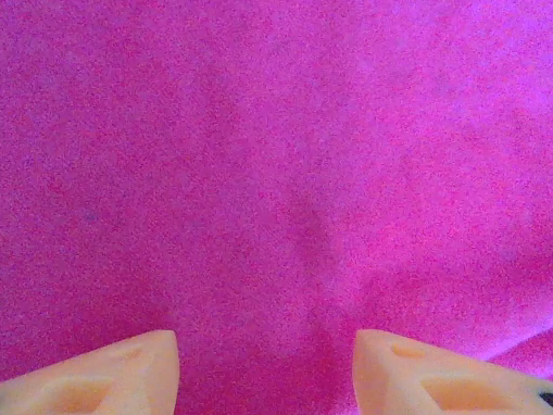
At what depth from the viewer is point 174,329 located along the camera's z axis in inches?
3.86

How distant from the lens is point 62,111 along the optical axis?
75 millimetres

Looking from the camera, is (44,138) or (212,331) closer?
(44,138)

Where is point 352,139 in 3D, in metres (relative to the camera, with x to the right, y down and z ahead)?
(0.018, -0.016, 0.102)

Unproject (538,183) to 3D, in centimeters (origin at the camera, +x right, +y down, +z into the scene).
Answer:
(7.7, -0.7, 12.6)

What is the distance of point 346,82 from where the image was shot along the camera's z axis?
9.6 cm

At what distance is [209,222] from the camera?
0.308 ft

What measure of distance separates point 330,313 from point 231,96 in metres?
0.061

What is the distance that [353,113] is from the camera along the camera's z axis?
10.0cm

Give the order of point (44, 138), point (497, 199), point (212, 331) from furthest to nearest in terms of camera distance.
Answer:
point (497, 199) → point (212, 331) → point (44, 138)

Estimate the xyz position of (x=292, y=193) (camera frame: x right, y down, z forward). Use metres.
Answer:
(0.004, -0.003, 0.100)

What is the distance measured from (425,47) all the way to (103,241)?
8.5 centimetres

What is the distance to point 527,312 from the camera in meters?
0.126

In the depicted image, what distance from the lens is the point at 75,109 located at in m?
0.075

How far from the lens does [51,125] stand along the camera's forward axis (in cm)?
7.5

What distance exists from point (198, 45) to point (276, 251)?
0.164 feet

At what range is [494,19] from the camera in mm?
107

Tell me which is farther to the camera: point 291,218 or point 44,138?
point 291,218

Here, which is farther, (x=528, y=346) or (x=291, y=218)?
(x=528, y=346)

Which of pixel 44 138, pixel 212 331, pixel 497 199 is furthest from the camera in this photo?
pixel 497 199

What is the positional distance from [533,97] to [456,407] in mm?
90
